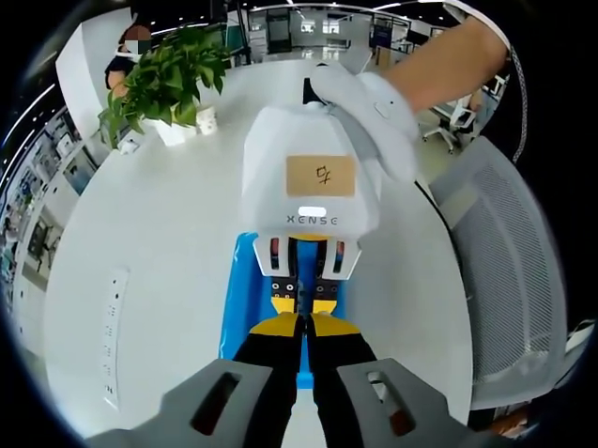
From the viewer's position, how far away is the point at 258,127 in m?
0.08

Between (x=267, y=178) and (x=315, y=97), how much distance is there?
0.05m

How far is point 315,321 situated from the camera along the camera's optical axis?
0.10m

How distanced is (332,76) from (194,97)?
46.3 cm

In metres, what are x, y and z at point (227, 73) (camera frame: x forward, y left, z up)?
(1.024, 0.504, 1.047)

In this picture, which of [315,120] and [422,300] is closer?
[315,120]

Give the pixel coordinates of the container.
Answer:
(238, 299)

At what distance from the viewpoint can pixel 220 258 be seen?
270mm

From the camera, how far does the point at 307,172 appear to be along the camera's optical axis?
0.231 ft

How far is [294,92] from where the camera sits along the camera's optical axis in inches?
24.71

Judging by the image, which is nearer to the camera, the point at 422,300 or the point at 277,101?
the point at 422,300

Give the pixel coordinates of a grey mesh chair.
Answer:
(525,262)

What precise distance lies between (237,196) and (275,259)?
8.47 inches

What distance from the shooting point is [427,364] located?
16.7cm

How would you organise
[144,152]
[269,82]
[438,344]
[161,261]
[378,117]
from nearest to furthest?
[378,117], [438,344], [161,261], [144,152], [269,82]

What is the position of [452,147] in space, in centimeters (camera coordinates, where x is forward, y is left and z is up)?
(154.6, -165.5, 82.9)

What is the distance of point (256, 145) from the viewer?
80 mm

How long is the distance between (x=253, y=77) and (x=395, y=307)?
115.7cm

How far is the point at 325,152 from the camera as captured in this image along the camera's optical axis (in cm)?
6.9
